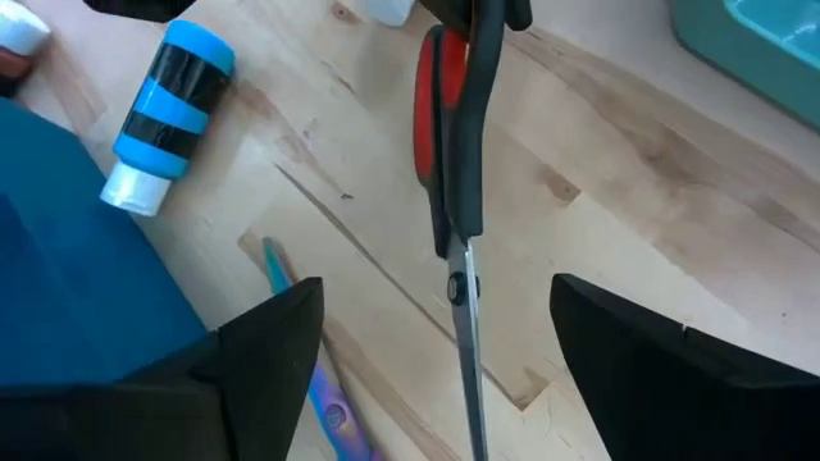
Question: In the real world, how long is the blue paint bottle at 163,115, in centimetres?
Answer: 10.0 centimetres

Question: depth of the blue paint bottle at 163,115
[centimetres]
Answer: 20.5 centimetres

